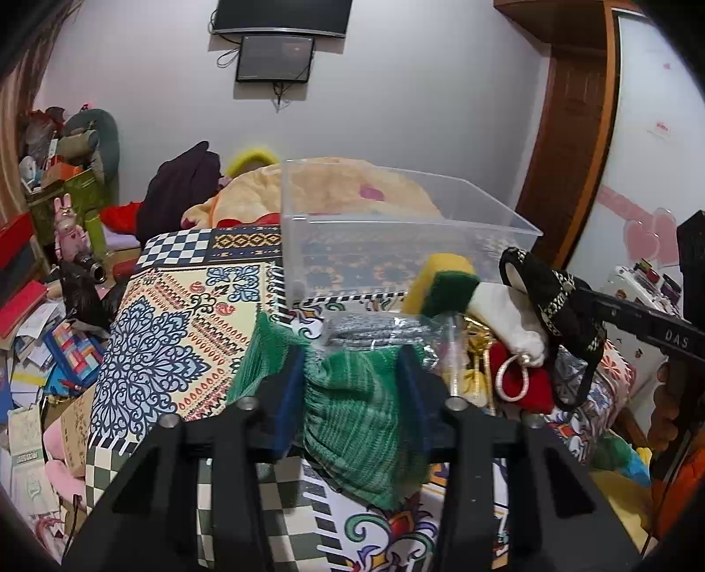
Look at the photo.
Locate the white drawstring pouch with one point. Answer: (511, 326)
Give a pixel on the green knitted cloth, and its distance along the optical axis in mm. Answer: (366, 423), 100 mm
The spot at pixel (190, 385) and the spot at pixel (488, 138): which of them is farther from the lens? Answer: the spot at pixel (488, 138)
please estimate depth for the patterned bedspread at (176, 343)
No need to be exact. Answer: roughly 163 mm
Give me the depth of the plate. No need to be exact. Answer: I can't tell, because I don't see any plate.
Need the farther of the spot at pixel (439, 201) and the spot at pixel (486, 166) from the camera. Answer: the spot at pixel (486, 166)
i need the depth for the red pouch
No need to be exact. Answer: roughly 147 mm
